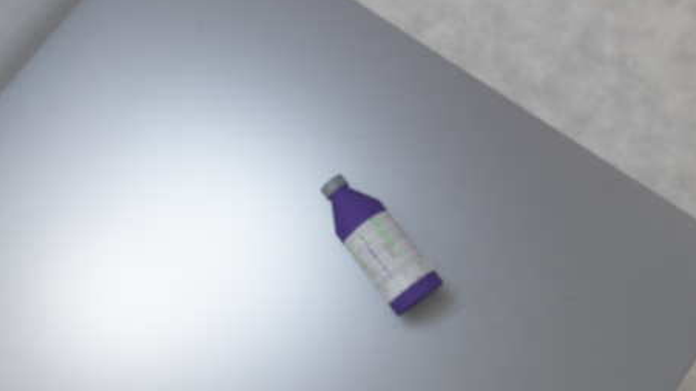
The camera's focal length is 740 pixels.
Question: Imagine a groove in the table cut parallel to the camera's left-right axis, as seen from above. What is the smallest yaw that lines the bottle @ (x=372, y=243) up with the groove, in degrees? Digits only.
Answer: 54

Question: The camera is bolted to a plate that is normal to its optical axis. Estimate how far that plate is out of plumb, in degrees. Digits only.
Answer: 74

